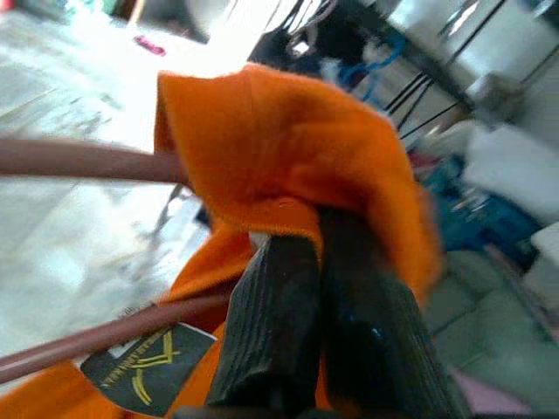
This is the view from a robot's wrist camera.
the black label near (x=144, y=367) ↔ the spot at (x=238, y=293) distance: 0.047 metres
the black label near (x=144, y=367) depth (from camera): 0.091 metres
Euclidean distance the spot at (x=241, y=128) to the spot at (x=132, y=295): 0.955 metres
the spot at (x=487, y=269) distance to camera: 0.962 metres
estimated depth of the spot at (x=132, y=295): 0.919 metres
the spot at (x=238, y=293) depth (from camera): 0.062 metres
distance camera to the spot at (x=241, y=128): 0.076 metres
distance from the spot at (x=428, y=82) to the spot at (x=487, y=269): 0.564 metres
